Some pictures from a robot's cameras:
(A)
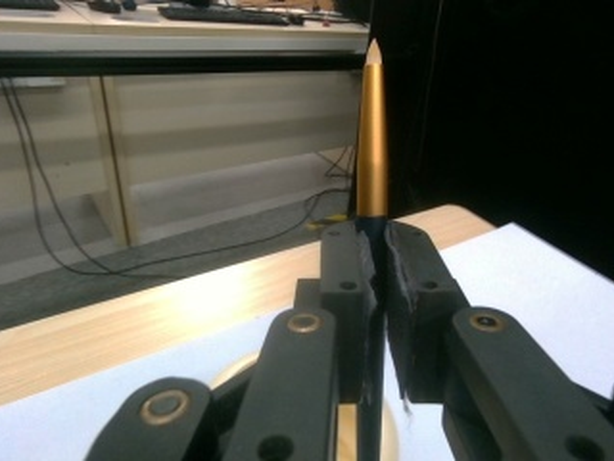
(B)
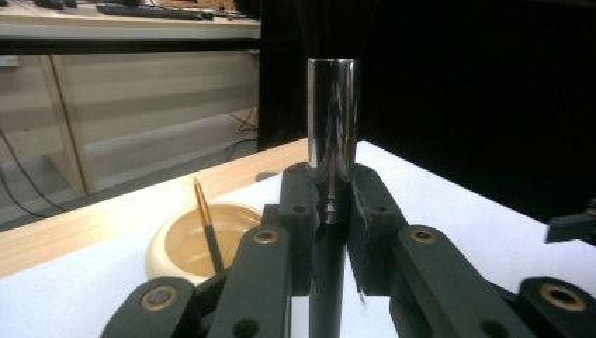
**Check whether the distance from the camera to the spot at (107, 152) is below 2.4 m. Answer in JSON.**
{"answer": true}

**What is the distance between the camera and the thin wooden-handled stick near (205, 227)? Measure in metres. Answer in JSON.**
{"answer_m": 0.24}

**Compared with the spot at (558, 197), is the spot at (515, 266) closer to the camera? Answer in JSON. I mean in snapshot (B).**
{"answer": true}

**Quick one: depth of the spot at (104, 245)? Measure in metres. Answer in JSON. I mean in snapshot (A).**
{"answer_m": 1.50}

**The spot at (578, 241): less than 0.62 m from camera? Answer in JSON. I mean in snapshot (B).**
{"answer": true}

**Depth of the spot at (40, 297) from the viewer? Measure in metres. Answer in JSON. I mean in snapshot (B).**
{"answer_m": 0.26}

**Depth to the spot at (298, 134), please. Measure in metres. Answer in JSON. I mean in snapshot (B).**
{"answer_m": 1.69}

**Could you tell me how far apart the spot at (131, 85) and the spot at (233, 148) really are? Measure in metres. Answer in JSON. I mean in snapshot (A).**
{"answer_m": 0.41}

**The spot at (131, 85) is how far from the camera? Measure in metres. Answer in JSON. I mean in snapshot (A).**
{"answer_m": 1.24}

